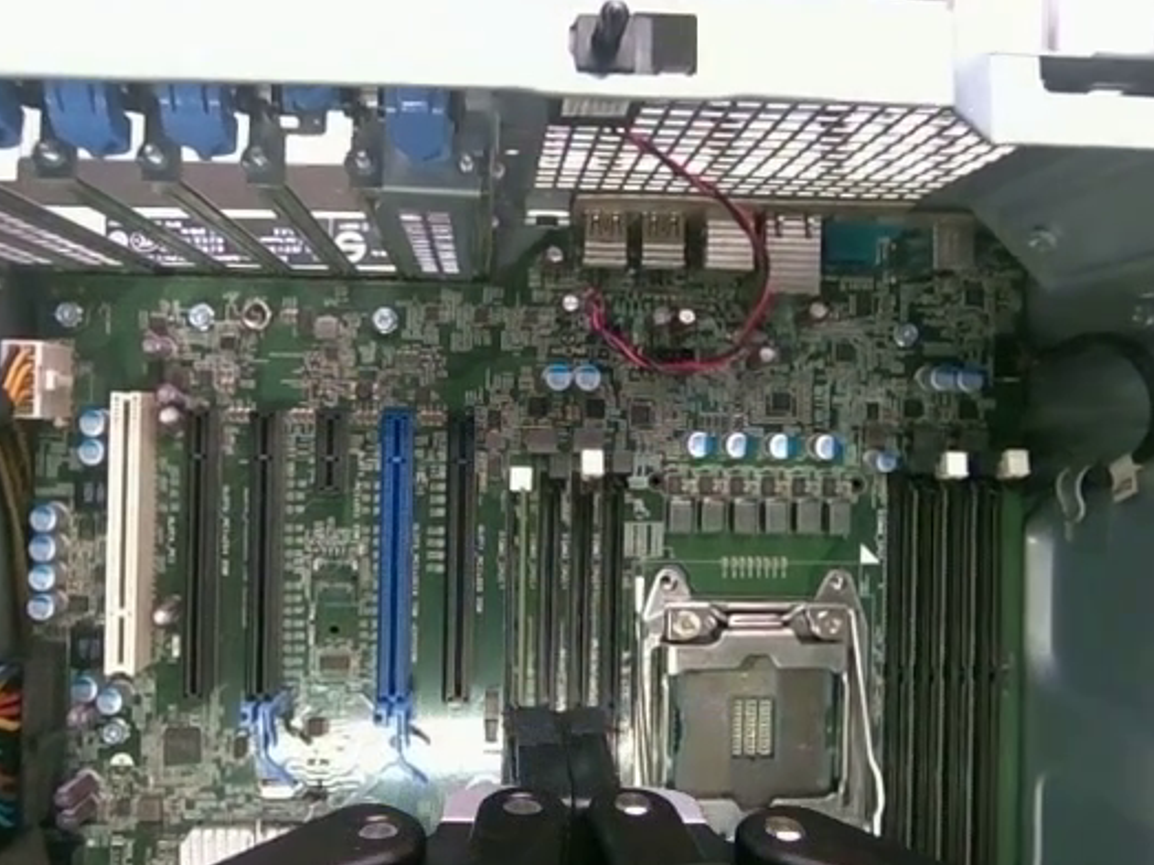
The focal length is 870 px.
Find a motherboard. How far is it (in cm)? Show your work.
Pixel: (365, 517)
Opposite edges: (36, 598), (885, 507)
Apparent size = sqrt((885 - 36)**2 + (598 - 507)**2) = 854 px
Real size ~ 27.6 cm
Distance = focal length * real size / apparent size = 870 * 27.6 / 854 = 28.1 cm
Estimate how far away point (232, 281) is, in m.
0.28
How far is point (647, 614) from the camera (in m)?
0.28
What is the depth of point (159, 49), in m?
0.13
